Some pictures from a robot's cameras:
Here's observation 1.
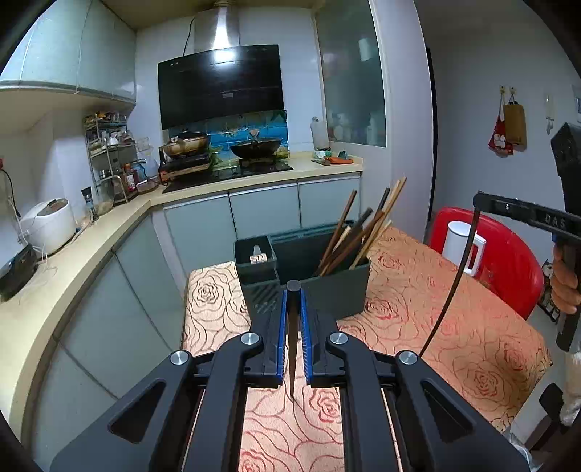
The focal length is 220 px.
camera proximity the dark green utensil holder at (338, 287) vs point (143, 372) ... dark green utensil holder at (338, 287)
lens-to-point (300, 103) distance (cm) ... 146.2
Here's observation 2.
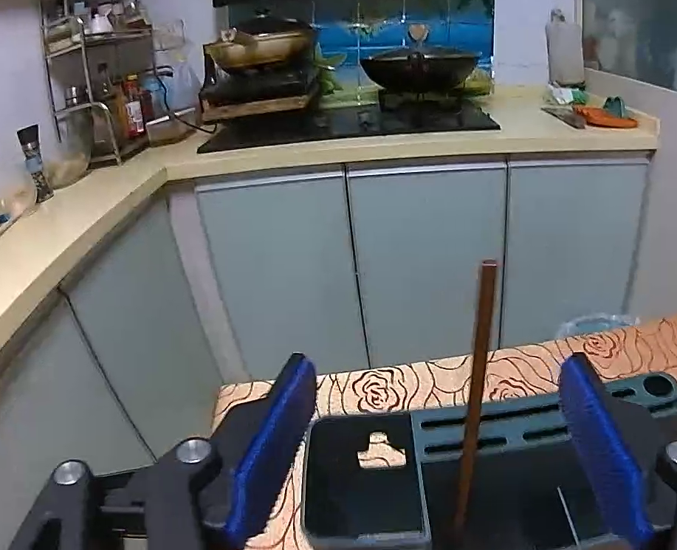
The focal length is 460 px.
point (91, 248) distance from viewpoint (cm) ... 72.6
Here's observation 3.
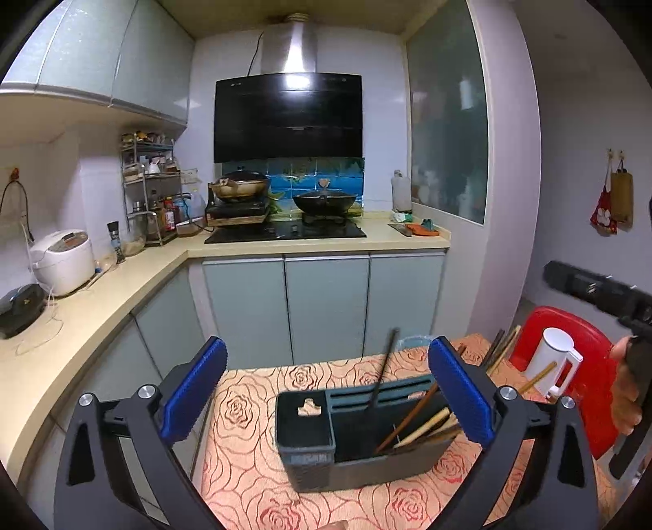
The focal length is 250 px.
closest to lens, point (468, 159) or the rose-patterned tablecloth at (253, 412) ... rose-patterned tablecloth at (253, 412)
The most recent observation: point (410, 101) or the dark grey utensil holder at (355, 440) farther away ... point (410, 101)
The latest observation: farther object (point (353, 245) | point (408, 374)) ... point (353, 245)
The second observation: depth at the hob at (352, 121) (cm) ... 114.6
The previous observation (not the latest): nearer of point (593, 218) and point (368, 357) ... point (593, 218)
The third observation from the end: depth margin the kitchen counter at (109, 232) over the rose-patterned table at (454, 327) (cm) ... 31.8
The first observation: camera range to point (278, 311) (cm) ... 10.1
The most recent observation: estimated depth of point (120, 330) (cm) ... 50.8
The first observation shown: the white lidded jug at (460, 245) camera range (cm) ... 68.5
